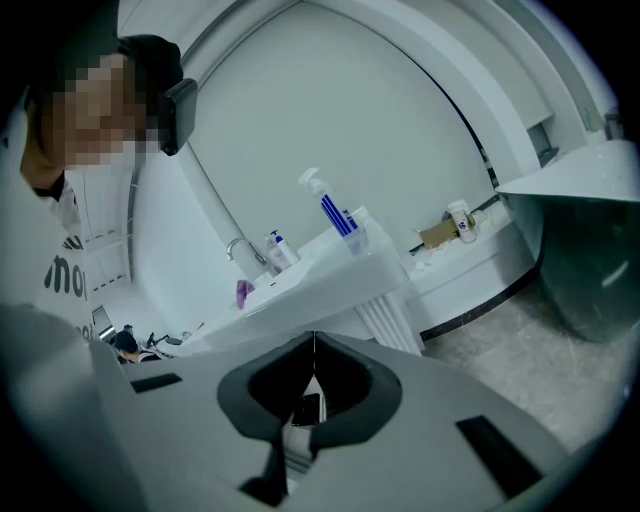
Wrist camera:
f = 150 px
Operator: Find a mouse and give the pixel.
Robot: Mouse not found
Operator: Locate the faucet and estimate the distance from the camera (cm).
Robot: <261, 258>, 70 cm
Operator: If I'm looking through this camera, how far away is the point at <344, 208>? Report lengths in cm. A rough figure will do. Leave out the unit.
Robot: 43
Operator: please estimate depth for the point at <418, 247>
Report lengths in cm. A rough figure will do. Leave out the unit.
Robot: 75
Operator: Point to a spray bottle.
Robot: <336, 209>
